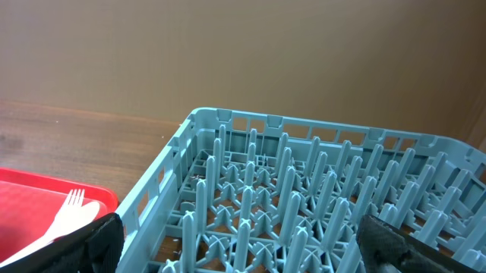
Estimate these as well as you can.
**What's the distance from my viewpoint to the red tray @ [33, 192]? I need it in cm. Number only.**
35.4

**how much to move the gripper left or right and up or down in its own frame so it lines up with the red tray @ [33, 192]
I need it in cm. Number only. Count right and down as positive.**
[-30.3, 15.1]

